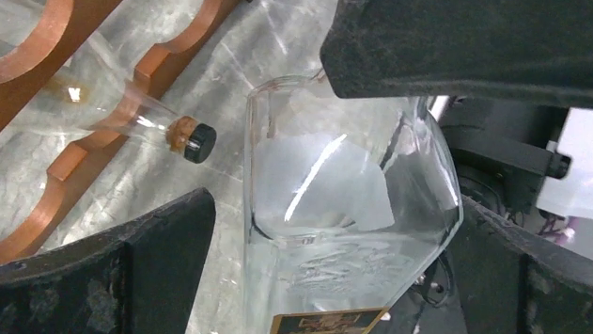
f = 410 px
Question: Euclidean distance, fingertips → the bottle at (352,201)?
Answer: 4.3 cm.

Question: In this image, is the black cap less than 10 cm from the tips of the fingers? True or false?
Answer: False.

